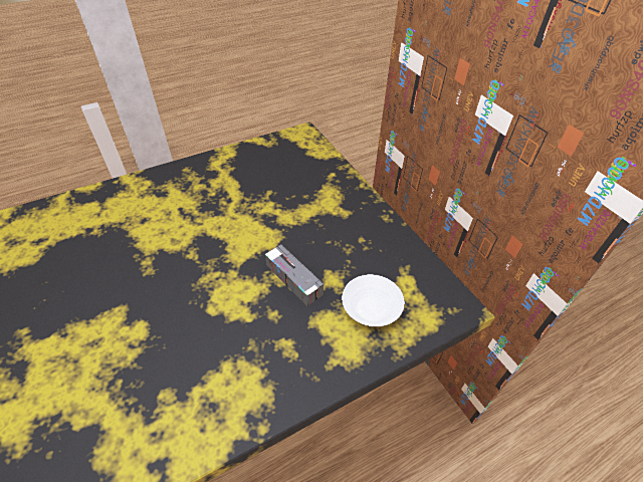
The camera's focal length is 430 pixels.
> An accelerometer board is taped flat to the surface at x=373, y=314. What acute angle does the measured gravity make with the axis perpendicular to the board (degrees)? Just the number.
1
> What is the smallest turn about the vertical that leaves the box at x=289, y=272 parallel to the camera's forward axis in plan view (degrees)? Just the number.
42
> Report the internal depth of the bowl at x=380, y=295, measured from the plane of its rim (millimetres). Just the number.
27
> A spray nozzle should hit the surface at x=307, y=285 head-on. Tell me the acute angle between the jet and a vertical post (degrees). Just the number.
1
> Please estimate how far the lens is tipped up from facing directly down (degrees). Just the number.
42
